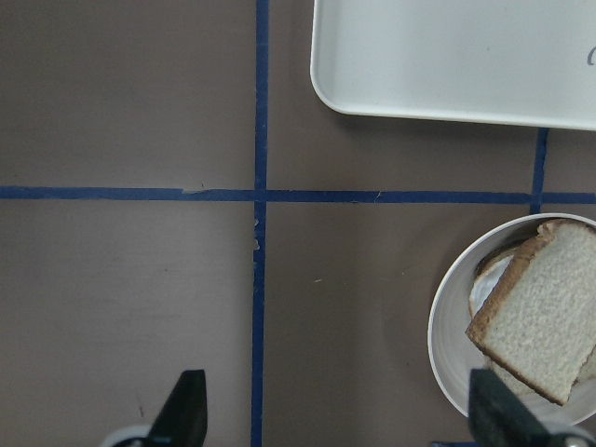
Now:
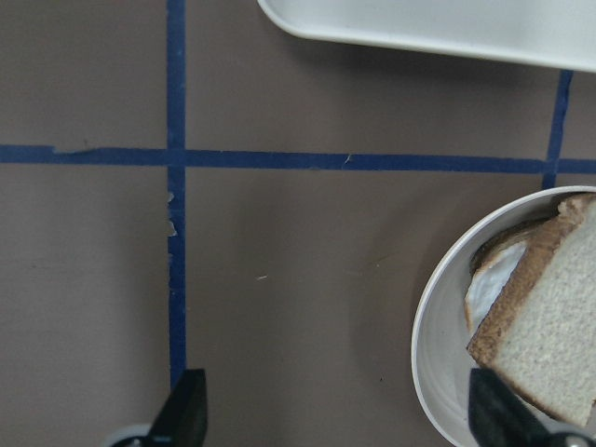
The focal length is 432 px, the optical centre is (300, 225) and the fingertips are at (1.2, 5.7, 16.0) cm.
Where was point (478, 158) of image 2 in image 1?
[477, 193]
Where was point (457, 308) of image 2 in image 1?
[465, 308]
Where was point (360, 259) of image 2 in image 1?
[390, 268]
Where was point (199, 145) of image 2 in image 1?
[275, 187]
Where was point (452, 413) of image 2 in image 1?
[463, 392]
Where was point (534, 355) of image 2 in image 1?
[517, 339]
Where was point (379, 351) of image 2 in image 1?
[405, 340]
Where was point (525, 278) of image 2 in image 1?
[508, 281]
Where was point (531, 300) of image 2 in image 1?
[512, 296]
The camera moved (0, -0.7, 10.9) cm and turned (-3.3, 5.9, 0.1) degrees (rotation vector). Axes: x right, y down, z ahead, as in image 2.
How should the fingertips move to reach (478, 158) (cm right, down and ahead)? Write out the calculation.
In image 1: (477, 193)
Lens distortion: small
Without the rotation = (477, 193) rotated by (3.3, -5.9, -0.1) degrees = (428, 169)
Disparity in x = 428 - 478 = -50 px
Pixels from centre = 428 - 300 = 128 px
Depth = (focal length × move right - pixels from centre × move ahead) / disparity = (432 × 0 - 128 × 10.9) / (-50) = (0 - 1395.2) / (-50) = -1395.2 / (-50) = 27.9 cm
Right of the camera = (x - centre x) × depth / focal length = (478 - 300) × 27.9 / 432 = 11.5 cm
Down from the camera = (y - centre y) × depth / focal length = (158 - 225) × 27.9 / 432 = -4.3 cm
Offset = (right, down, depth) - fingertips = (11.5, -4.3, 27.9) - (1.2, 5.7, 16.0) = (10.3, -10.0, 11.9) cm
Is that point where the fingertips would close? no
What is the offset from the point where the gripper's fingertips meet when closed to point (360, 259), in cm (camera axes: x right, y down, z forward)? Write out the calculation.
In image 1: (390, 268)
Lens distortion: small
Without the rotation = (390, 268) rotated by (3.3, -5.9, -0.1) degrees = (344, 242)
Disparity in y = 242 - 259 = -17 px
Pixels from centre = 242 - 225 = 17 px
Depth = (focal length × move down - pixels from centre × move ahead) / disparity = (432 × (-0.7) - 17 × 10.9) / (-17) = (-302.4 - 185.3) / (-17) = -487.7 / (-17) = 28.7 cm
Right of the camera = (x - centre x) × depth / focal length = (360 - 300) × 28.7 / 432 = 4.0 cm
Down from the camera = (y - centre y) × depth / focal length = (259 - 225) × 28.7 / 432 = 2.3 cm
Offset = (right, down, depth) - fingertips = (4.0, 2.3, 28.7) - (1.2, 5.7, 16.0) = (2.8, -3.4, 12.7) cm
Is that point where the fingertips would close? no
